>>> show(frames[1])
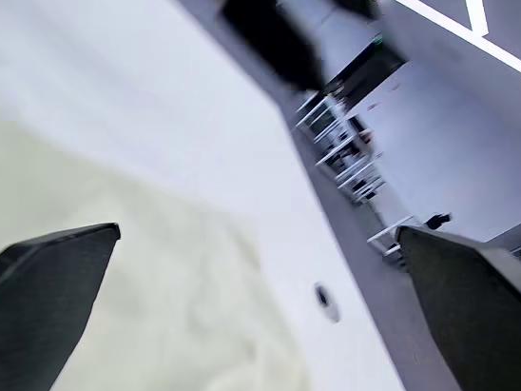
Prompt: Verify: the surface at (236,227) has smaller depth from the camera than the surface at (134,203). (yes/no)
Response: no

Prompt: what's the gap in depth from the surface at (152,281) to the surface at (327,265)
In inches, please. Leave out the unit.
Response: 10.6

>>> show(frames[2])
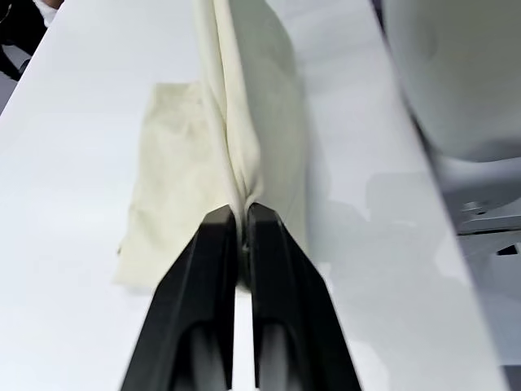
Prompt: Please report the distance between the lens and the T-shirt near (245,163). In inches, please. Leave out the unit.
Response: 3.7

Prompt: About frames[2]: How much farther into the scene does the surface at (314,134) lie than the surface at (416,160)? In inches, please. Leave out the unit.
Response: 1.5

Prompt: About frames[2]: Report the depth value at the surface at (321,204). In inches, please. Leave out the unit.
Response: 8.2

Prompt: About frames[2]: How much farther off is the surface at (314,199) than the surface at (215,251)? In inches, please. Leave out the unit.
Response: 5.7

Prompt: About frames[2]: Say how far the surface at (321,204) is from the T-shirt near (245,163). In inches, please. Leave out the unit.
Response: 5.0

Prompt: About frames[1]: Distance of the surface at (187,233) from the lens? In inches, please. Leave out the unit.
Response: 10.6

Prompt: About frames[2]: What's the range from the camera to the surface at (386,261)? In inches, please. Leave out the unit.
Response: 6.9

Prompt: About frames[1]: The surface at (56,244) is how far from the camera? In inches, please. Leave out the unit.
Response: 2.6

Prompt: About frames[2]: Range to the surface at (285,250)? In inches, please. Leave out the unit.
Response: 2.6

